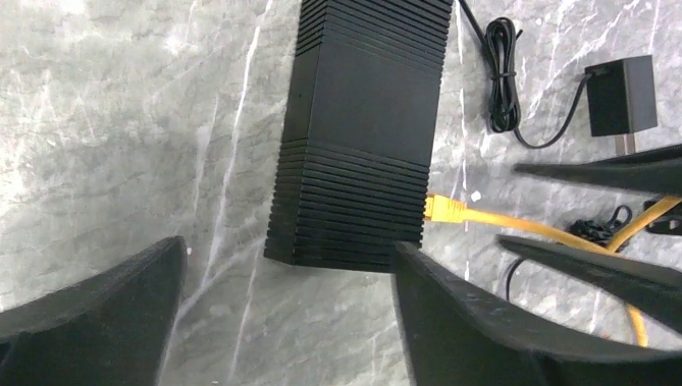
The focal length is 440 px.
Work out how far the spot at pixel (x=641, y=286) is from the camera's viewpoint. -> Approximately 15.8 cm.
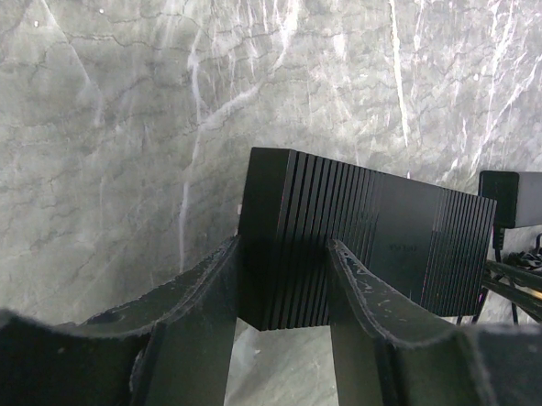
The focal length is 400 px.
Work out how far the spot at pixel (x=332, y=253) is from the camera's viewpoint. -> Approximately 12.7 cm.
